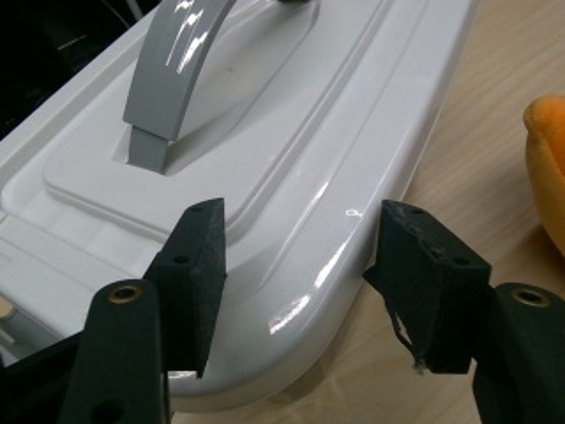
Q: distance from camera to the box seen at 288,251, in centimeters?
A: I'd estimate 10.5 cm.
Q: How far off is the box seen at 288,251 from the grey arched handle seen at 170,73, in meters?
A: Around 0.094 m, point to point.
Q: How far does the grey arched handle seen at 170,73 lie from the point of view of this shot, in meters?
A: 0.152 m or so.
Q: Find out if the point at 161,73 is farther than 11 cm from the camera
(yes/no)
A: Yes.
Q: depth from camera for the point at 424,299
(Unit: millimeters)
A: The point at 424,299 sits about 78 mm away.
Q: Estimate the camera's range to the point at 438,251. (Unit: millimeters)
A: That's 75 mm.
